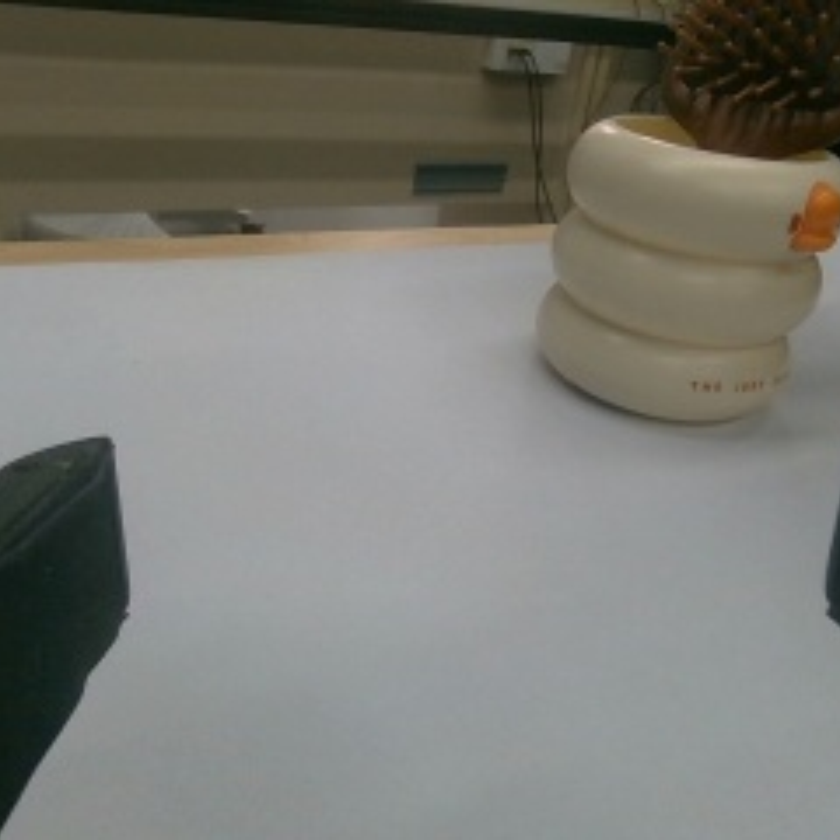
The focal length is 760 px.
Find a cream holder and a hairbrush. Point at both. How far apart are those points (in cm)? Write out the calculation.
Cream holder: pixel (694, 236), depth ≈ 25.5 cm
Hairbrush: pixel (782, 68), depth ≈ 26.7 cm
Difference in the image plane ≈ 7.3 cm
Depth difference = 26.7 − 25.5 = 1.2 cm
Distance = √(difference in the image plane² + depth difference²) = √(7.3² + 1.2²) = 7.4 cm
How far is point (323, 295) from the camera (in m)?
0.37
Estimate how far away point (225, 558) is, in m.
0.21
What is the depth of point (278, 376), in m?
0.30
